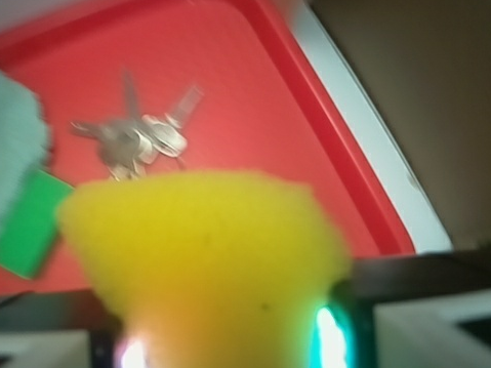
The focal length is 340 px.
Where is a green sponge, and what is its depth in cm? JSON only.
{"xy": [26, 237], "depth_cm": 20.1}
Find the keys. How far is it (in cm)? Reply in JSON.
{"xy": [133, 137], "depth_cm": 23.2}
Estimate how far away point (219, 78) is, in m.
0.253
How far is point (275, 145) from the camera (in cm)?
24.6
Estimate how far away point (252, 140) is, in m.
0.245
